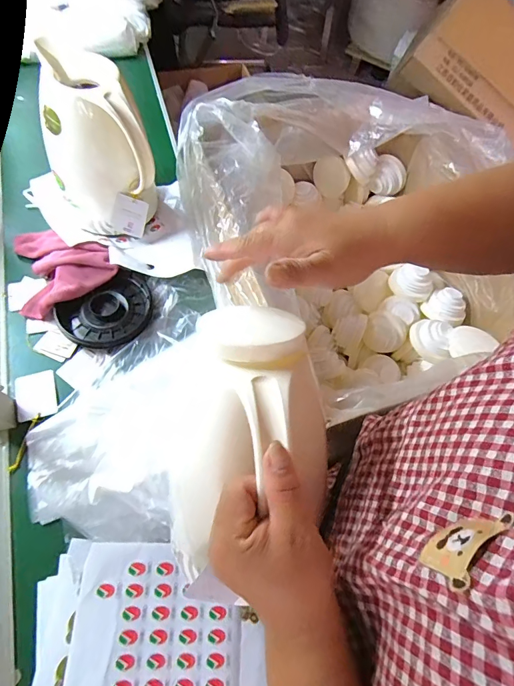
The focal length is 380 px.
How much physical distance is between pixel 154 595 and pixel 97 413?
239mm

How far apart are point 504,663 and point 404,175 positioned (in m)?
0.888

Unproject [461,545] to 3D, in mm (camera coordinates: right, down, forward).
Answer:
(98, 97, 184)

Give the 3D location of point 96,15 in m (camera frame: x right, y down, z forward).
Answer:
(-0.388, -0.791, 0.927)

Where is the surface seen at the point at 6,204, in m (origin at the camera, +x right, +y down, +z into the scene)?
(-0.467, -0.258, 0.715)

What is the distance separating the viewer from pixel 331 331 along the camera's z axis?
80.2cm

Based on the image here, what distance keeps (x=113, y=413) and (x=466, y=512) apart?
1.486ft

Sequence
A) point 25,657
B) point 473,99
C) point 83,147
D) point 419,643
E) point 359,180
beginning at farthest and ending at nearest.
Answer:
point 473,99, point 359,180, point 83,147, point 25,657, point 419,643

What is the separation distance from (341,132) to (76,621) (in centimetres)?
87.8

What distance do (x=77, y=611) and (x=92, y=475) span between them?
0.491 ft

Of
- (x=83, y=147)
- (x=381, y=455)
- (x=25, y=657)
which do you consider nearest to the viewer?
(x=381, y=455)

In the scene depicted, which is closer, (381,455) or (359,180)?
(381,455)

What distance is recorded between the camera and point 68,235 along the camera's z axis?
2.239 ft

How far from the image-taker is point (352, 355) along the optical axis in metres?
0.800

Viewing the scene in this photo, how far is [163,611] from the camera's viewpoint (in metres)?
0.448

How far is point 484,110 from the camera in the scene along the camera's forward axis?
158.3 centimetres

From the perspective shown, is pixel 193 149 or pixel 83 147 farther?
pixel 193 149

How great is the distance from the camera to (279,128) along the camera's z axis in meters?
0.734

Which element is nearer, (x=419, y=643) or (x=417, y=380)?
(x=419, y=643)

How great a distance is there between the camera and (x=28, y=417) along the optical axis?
529mm

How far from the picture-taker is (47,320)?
1.967ft

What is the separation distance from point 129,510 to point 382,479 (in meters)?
0.333

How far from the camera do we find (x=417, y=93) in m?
1.766
